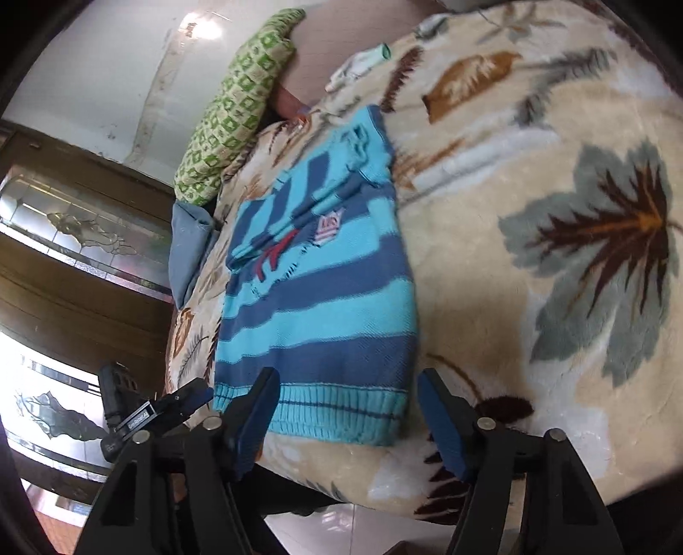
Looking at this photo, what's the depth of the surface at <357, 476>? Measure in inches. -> About 6.3 in
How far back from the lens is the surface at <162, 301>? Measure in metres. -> About 1.025 m
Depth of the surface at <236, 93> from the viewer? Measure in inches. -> About 17.6 in
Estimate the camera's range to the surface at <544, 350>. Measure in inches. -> About 4.0 in
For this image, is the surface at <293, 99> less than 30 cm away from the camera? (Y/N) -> N
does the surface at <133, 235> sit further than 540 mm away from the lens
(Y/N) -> Y
